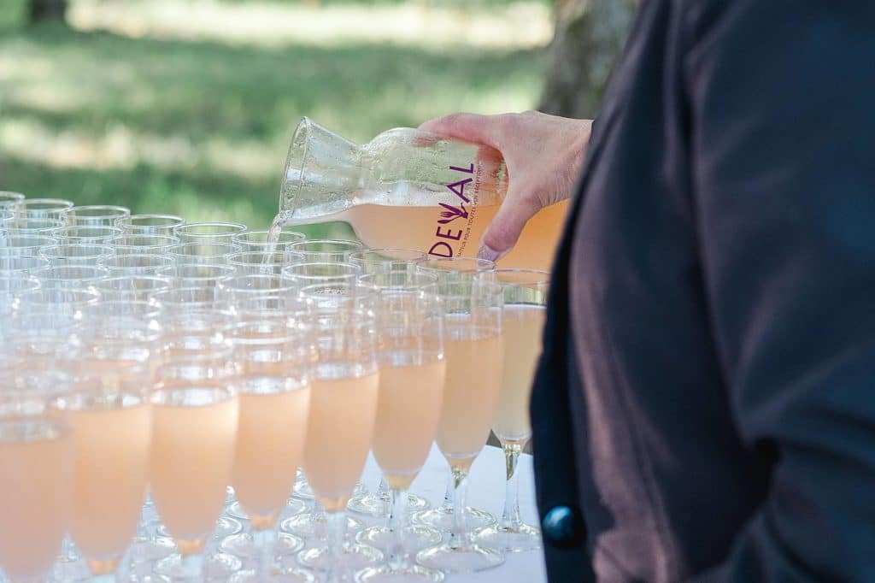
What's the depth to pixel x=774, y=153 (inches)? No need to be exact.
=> Pixel x=774, y=153 sits about 36 inches away.
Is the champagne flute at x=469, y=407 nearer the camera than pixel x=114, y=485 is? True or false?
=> false
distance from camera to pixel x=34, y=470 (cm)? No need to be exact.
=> Roughly 103 centimeters.
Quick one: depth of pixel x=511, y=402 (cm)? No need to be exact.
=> Pixel x=511, y=402 sits about 129 centimeters away.
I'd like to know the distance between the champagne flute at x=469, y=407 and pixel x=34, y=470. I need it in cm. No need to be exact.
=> It comes to 32 centimeters.
